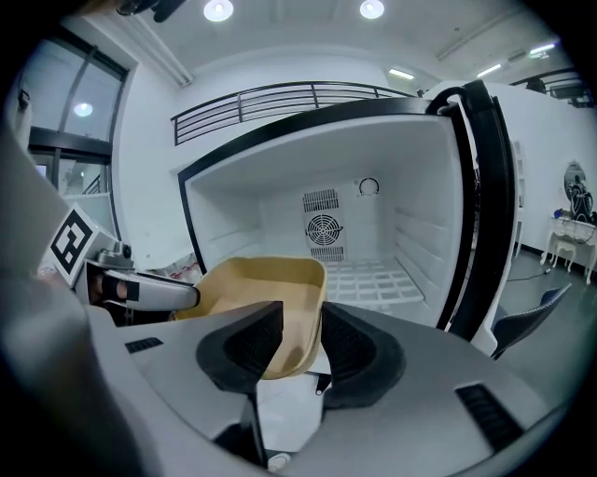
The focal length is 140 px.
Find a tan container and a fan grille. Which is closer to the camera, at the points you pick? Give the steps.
Tan container: at (239, 282), depth: about 18.6 cm
Fan grille: at (324, 229), depth: about 34.8 cm
Comparison: 18.6 < 34.8
Closer to the camera: tan container
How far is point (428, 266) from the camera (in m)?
0.16
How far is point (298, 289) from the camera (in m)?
0.15
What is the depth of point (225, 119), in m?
2.19
